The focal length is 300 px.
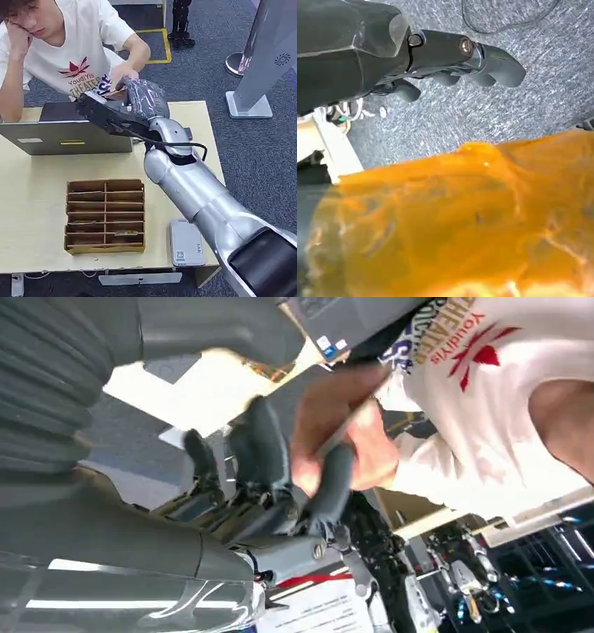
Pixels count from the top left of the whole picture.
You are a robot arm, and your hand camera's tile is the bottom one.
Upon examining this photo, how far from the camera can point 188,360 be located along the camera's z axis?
1.498 feet

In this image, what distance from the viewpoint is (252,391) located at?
1.793ft

